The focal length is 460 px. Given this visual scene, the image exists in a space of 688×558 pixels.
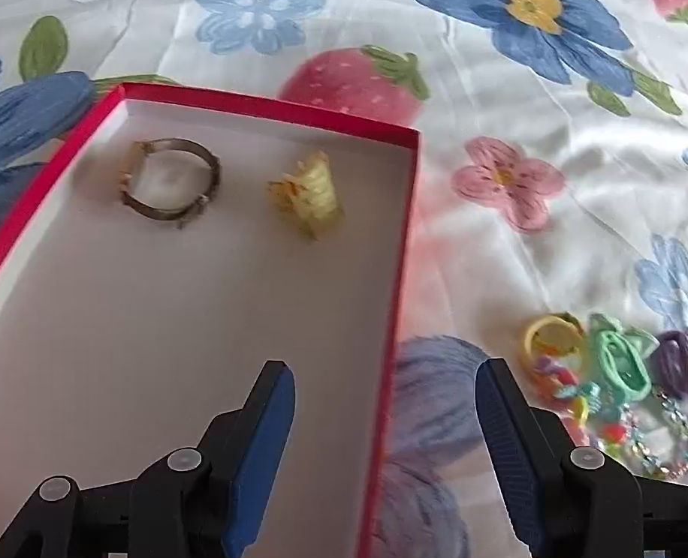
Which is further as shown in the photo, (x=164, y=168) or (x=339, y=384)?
(x=164, y=168)

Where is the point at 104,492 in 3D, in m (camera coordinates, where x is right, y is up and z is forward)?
(-0.047, -0.041, 0.074)

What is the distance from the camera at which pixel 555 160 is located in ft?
1.00

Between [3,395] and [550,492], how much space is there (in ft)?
0.75

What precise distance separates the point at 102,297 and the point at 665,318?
330 millimetres

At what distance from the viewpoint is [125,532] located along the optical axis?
67 millimetres

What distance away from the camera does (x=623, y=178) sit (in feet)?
1.01

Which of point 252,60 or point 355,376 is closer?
point 355,376

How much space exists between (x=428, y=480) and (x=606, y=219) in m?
0.22

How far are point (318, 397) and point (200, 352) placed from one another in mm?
58

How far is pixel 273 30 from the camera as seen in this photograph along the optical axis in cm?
34.9

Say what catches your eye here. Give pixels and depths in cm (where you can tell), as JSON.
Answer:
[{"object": "cardboard box", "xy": [189, 340], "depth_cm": 20.9}, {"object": "metal bracelet", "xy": [171, 183]}]

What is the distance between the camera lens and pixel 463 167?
29.3cm

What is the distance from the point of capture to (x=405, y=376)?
0.682 ft

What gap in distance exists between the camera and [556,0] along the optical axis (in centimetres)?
42.9

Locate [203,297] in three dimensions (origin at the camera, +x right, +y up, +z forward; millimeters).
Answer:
(-69, -10, 222)

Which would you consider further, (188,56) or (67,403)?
(188,56)

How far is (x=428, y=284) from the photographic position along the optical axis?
0.786 ft
